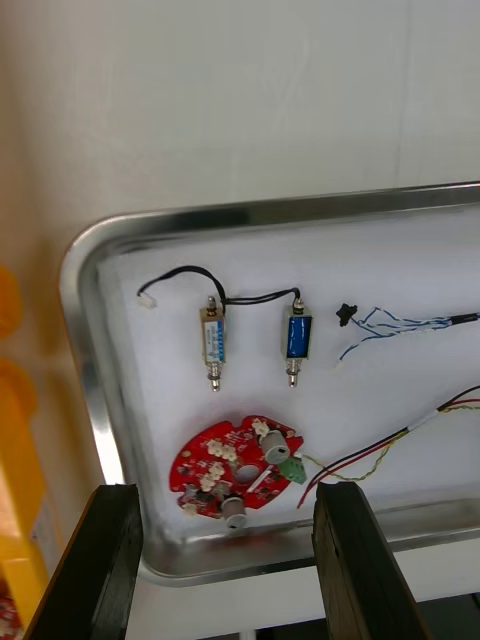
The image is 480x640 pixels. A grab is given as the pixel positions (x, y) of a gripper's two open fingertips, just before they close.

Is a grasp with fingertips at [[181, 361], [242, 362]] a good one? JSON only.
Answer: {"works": true}

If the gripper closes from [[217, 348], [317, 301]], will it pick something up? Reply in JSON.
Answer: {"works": false, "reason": "finger_hits_object"}

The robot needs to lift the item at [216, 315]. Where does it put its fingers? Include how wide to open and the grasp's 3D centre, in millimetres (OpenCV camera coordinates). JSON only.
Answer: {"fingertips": [[183, 345], [241, 343]], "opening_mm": 35, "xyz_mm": [-11, 21, 239]}

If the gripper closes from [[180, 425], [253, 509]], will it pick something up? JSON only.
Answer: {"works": true}

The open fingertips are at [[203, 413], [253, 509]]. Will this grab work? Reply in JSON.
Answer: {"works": true}

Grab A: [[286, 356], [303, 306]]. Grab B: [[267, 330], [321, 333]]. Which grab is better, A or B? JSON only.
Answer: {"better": "B", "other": "finger_hits_object"}

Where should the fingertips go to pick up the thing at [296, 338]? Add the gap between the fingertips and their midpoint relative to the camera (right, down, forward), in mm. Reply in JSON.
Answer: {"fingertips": [[265, 350], [320, 350]], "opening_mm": 35, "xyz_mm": [39, 25, 247]}

